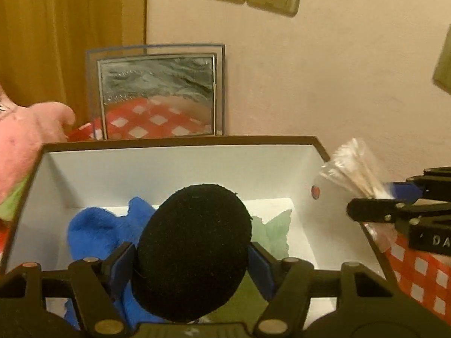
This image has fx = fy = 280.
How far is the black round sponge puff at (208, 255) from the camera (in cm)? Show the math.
Actual size ≈ 5.6 cm
Edge pixels: (138, 242), (247, 263)
Size in pixels = √((247 - 138)² + (263 - 242)²) = 111 px
Distance from the camera = focal length · actual size / size in pixels = 280 · 5.6 / 111 = 14.1 cm
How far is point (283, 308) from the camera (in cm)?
6.7
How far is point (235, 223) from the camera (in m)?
0.14
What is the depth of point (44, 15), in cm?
33.8
